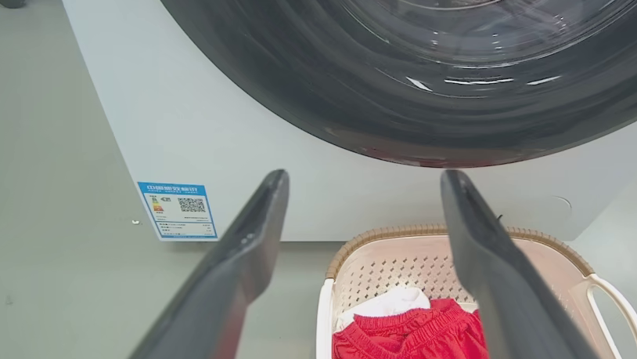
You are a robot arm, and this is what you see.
Between the surface at [588, 169] and the surface at [37, 69], the greater distance from the camera belongs to the surface at [37, 69].
Straight-line distance, the surface at [588, 169] to the surface at [81, 297]: 63.8 cm.
Seen from the camera, of the surface at [570, 100] and the surface at [81, 297] the further one is the surface at [81, 297].
Of the surface at [399, 326] and the surface at [602, 15], the camera is closer to the surface at [602, 15].
The surface at [521, 34] sits 32.3 cm from the camera.
The straight-line distance between the surface at [37, 69] and the surface at [570, 100] is 87.4 cm.
